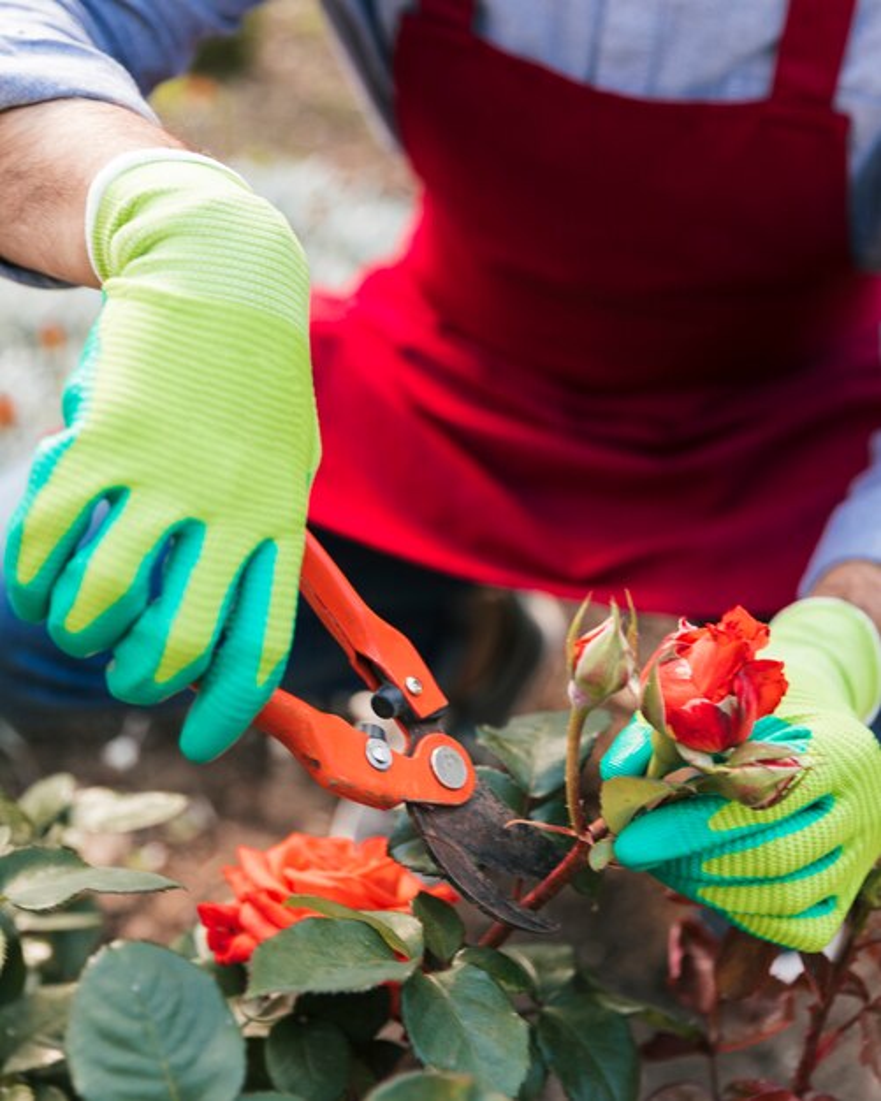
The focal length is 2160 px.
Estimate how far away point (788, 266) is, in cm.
108.8
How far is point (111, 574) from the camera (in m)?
0.69
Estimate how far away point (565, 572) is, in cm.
108.7
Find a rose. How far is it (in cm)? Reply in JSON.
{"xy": [305, 878], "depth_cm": 76.7}
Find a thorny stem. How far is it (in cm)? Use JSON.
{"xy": [577, 829], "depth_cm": 71.6}
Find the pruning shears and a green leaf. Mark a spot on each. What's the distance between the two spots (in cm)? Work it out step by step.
Pruning shears: pixel (410, 769), depth ≈ 74.7 cm
Green leaf: pixel (326, 959), depth ≈ 68.5 cm
Offset in the image plane ≈ 6.0 cm
Depth offset = 74.7 - 68.5 = 6.2 cm
Straight-line distance = √(offset in the image plane² + depth offset²) = √(6.0² + 6.2²) = 8.6 cm
